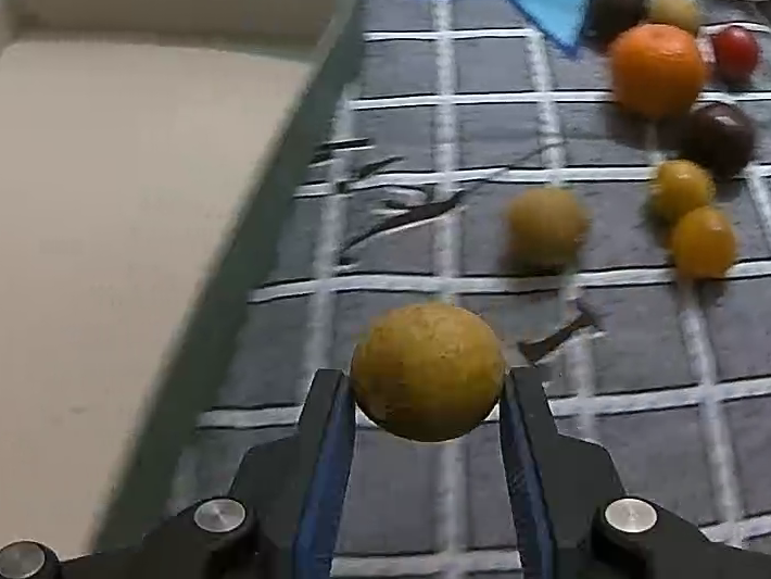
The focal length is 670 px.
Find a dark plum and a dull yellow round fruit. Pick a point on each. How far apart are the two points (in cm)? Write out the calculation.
Dark plum: at (717, 137), depth ~ 22.4 cm
Dull yellow round fruit: at (428, 370), depth ~ 11.0 cm
Offset across the image ~ 11.7 cm
Depth offset = 22.4 - 11.0 = 11.4 cm
Total distance = sqrt(offset across the image**2 + depth offset**2) = sqrt(11.7**2 + 11.4**2) = 16.3 cm
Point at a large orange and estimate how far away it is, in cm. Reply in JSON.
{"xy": [655, 71], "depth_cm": 23.3}
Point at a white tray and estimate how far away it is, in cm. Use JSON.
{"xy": [9, 225], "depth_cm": 22.9}
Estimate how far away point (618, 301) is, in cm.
20.5
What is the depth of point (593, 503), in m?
0.083
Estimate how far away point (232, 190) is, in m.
0.236
